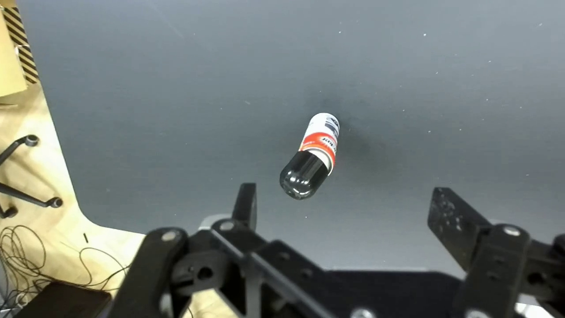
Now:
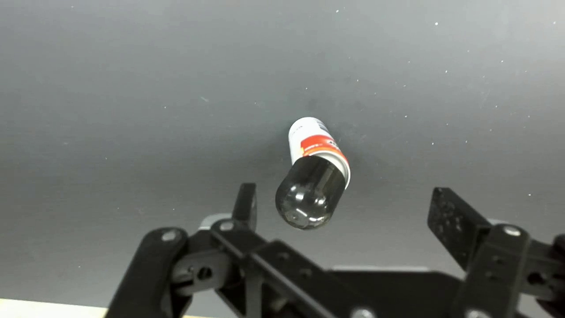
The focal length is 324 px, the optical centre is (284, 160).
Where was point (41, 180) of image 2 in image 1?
[147, 157]
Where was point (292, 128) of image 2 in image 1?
[310, 121]
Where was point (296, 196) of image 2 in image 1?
[291, 178]
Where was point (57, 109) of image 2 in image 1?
[154, 111]
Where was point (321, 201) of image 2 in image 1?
[305, 182]
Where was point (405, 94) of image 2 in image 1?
[402, 92]
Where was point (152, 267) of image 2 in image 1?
on the gripper
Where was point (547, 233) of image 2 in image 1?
[548, 210]
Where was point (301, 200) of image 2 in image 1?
[294, 182]
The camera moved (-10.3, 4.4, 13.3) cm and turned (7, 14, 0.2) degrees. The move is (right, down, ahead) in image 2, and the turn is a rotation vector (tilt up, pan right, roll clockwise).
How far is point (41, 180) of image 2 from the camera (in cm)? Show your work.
Match in image 1: (147, 157)
Lens distortion: small
Corrected for the turn = (147, 157) rotated by (-7, -14, -0.2) degrees = (39, 200)
Parallax in y = 200 - 180 = 20 px
Pixels from centre = 200 - 160 = 40 px
Depth = (focal length · move down - pixels from centre · move ahead) / parallax = (324 · 4.4 - 40 · 13.3) / 20 = (1425.6 - 532) / 20 = 893.6 / 20 = 44.7 cm
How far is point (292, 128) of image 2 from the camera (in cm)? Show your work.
Match in image 1: (310, 121)
Lens distortion: small
Corrected for the turn = (310, 121) rotated by (-7, -14, -0.2) degrees = (230, 161)
Parallax in x = 230 - 292 = -62 px
Pixels from centre = 230 - 284 = -54 px
Depth = (focal length · move right - pixels from centre · move ahead) / parallax = (324 · (-10.3) - (-54) · 13.3) / (-62) = (-3337.2 - (-718.2)) / (-62) = -2619 / (-62) = 42.2 cm
